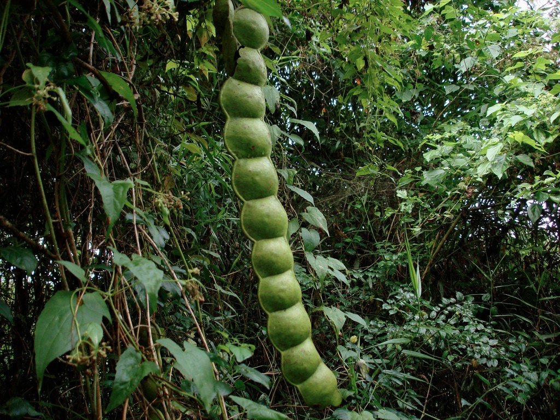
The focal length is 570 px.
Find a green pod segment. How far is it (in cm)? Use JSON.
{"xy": [289, 327], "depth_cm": 108.9}
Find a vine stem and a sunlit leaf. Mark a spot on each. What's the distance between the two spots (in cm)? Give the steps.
Vine stem: at (44, 197), depth ~ 94.5 cm
Sunlit leaf: at (196, 371), depth ~ 87.2 cm
Difference across the image ~ 37.5 cm
Depth difference = 94.5 - 87.2 = 7.3 cm
Distance = sqrt(difference across the image**2 + depth difference**2) = sqrt(37.5**2 + 7.3**2) = 38.2 cm
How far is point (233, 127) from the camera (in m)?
1.126
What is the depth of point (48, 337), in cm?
81.4
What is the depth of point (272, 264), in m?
1.103
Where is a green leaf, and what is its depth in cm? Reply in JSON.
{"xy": [64, 325], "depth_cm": 83.3}
